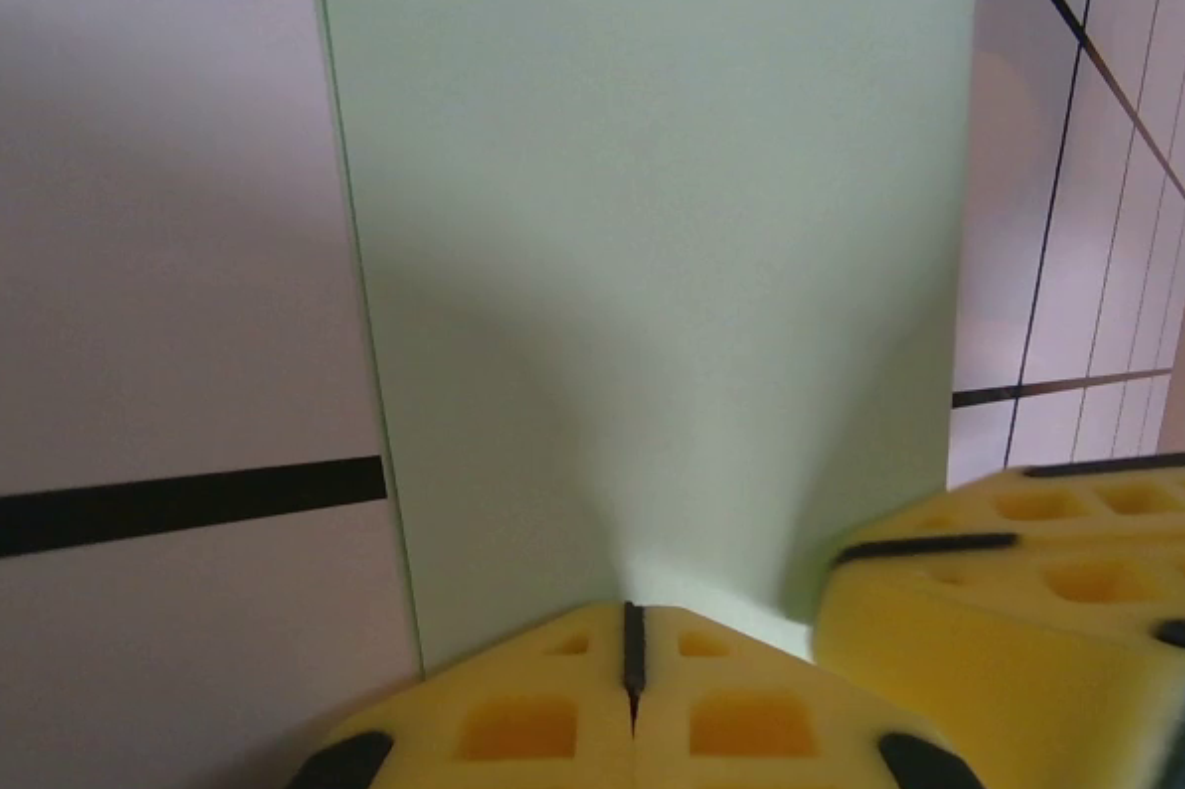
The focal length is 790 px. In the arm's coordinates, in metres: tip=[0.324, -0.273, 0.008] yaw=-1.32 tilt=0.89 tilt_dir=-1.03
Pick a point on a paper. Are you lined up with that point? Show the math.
Paper: pixel (659, 209)
Spot straight below the gripper: (606, 631)
Offset right in the picture ~ 0.007 m
Offset up in the picture ~ 0.051 m
Picture right, in the arm's axes = (cos(yaw), sin(yaw)) = (cos(-1.32), sin(-1.32)) = (0.248, -0.969)
Picture up, in the arm's axes = (-sin(yaw), cos(yaw)) = (0.969, 0.248)
Move = offset right * picture right + offset up * picture up = 0.007 * (0.248, -0.969) + 0.051 * (0.969, 0.248) = (0.051, 0.006) m
Goal = tip + move = (0.324, -0.273) + (0.051, 0.006) = (0.375, -0.267) m
Distance to move = sqrt(0.051**2 + 0.006**2) = 0.051 m
Lined up (within 0.02 m)? 0.051 >= 0.02, so no
